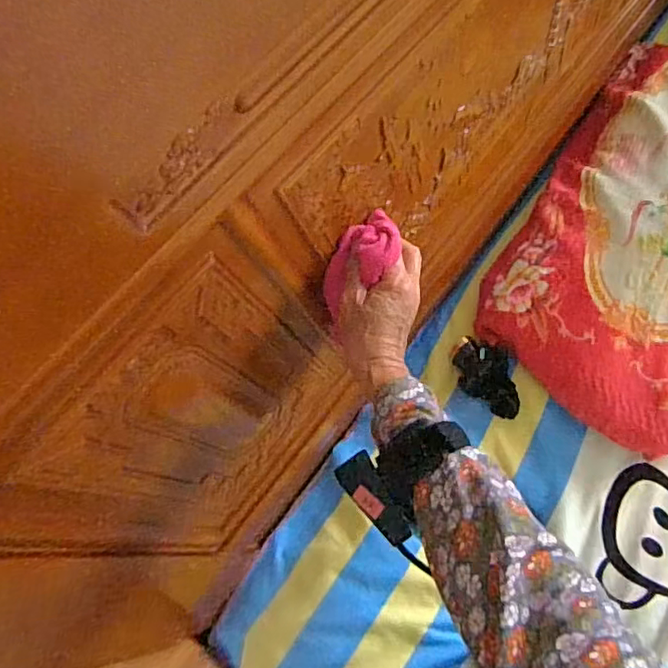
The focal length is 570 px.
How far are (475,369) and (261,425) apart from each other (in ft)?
1.036

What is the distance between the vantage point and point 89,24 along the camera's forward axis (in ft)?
0.822

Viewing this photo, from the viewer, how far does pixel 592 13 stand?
630 mm

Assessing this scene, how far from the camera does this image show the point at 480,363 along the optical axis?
2.527 feet

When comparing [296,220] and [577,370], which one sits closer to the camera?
[296,220]

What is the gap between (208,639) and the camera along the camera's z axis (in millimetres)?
826

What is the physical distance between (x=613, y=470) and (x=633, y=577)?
0.121m

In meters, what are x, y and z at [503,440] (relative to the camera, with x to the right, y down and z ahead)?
(0.226, 0.135, 0.760)

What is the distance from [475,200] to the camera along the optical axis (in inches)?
27.23

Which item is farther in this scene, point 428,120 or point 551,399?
point 551,399

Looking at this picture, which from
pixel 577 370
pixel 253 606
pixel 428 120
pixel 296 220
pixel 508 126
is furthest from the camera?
pixel 253 606

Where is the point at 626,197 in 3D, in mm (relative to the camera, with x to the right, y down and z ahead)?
(407, -189, 730)

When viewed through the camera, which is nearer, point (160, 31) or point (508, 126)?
point (160, 31)

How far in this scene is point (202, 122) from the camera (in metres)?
0.315

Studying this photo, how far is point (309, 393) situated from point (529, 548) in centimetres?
31.8

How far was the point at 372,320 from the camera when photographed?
461 millimetres

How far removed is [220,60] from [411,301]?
0.244 metres

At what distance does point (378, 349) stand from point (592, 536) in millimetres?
463

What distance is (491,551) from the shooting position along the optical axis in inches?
14.59

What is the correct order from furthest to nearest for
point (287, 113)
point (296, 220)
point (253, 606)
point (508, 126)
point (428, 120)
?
point (253, 606) → point (508, 126) → point (428, 120) → point (296, 220) → point (287, 113)

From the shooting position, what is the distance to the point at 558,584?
0.346m

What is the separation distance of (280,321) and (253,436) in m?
0.145

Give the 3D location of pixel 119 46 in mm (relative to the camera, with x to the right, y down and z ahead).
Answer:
(-98, -134, 263)
